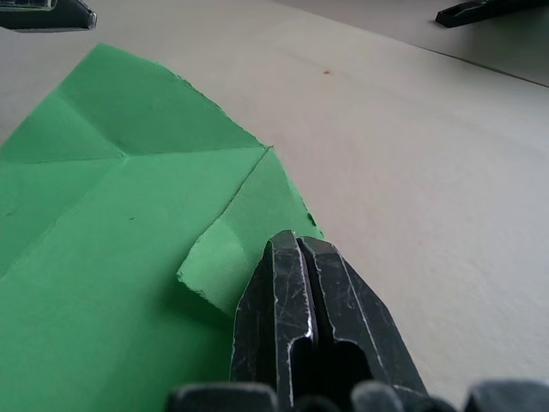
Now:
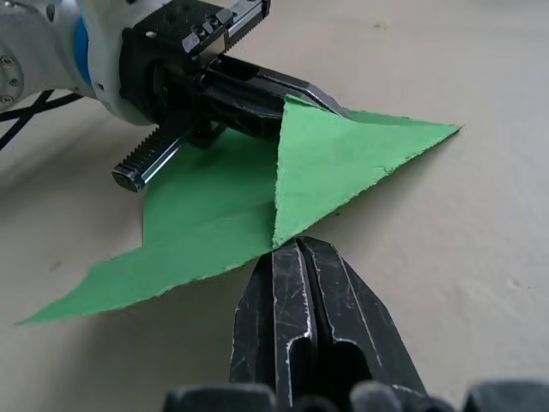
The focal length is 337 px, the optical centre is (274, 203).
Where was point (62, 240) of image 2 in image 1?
out of view
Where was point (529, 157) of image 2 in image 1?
[476, 265]
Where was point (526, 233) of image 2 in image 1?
[478, 366]
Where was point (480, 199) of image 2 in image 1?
[430, 311]
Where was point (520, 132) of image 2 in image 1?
[465, 232]
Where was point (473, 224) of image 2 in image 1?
[422, 344]
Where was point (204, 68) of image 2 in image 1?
moved
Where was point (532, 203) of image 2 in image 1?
[482, 326]
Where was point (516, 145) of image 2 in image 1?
[463, 247]
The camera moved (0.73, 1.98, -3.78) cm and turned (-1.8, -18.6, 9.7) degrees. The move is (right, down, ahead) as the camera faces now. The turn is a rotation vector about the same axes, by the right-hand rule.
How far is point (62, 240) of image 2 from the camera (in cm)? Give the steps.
Same point in image 1: out of view, so can't triangulate
Depth by eye: about 18.9 cm
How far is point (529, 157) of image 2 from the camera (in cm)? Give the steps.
Same point in image 1: (476, 265)
Lens distortion: small
With the camera's turn undone = (476, 265) rotated by (1.8, 18.6, -9.7) degrees = (678, 215)
Shift in x = 678 - 529 = 149 px
Pixels from centre = 678 - 274 = 404 px
Depth = (focal length * move right - pixels from centre * move ahead) / shift = (337 * 0.73 - 404 * (-3.78)) / 149 = (246.01 - (-1527.12)) / 149 = 1773.13 / 149 = 11.9 cm
